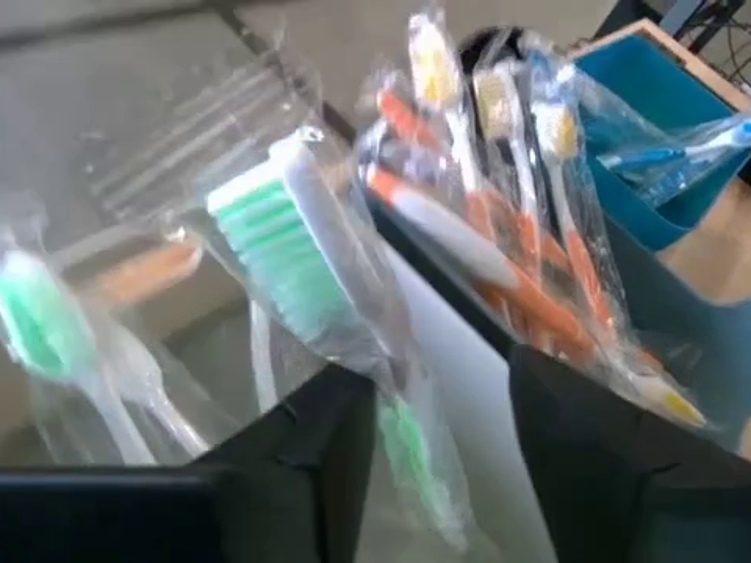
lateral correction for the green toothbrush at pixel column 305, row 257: left
